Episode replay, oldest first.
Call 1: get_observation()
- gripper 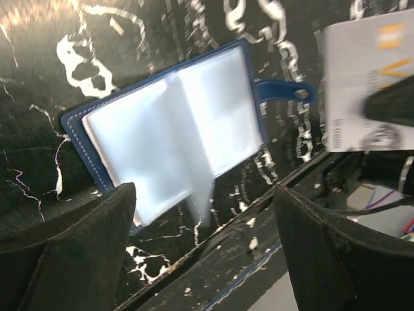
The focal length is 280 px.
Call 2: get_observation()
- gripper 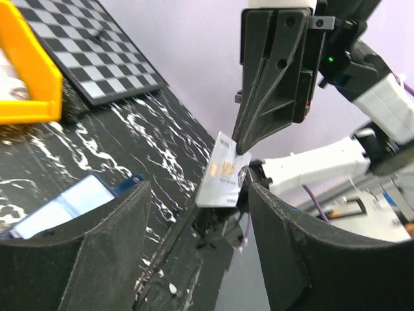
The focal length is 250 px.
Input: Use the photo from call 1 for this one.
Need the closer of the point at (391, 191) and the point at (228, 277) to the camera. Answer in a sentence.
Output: From the camera's viewpoint, the closer of the point at (391, 191) and the point at (228, 277) is the point at (228, 277).
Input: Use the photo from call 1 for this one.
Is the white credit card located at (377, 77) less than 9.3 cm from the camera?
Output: no
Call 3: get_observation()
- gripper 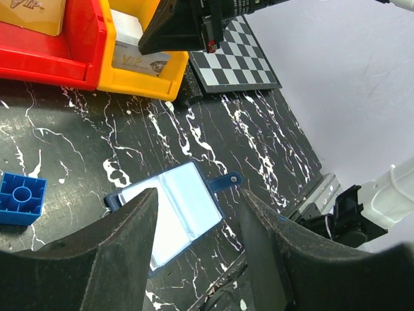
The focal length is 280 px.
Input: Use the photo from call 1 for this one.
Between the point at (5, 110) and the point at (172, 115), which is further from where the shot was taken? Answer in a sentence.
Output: From the camera's viewpoint, the farther of the point at (172, 115) and the point at (5, 110) is the point at (172, 115).
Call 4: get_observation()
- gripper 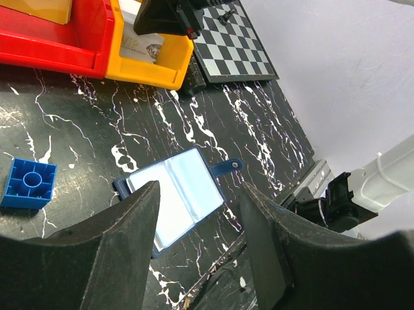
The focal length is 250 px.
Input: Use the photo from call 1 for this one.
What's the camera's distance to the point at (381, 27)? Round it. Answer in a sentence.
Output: The point at (381, 27) lies at roughly 12 cm from the camera.
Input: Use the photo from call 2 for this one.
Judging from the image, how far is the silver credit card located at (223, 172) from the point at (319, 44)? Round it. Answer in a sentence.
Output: From the silver credit card located at (223, 172) to the point at (319, 44) it is 14 cm.
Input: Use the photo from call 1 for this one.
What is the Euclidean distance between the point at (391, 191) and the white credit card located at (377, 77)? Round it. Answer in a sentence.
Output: In the real scene, the point at (391, 191) and the white credit card located at (377, 77) are separated by 45 cm, point to point.
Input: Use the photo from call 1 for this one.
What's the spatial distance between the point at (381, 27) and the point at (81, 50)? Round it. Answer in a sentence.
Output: Going straight from the point at (381, 27) to the point at (81, 50) covers 16 cm.
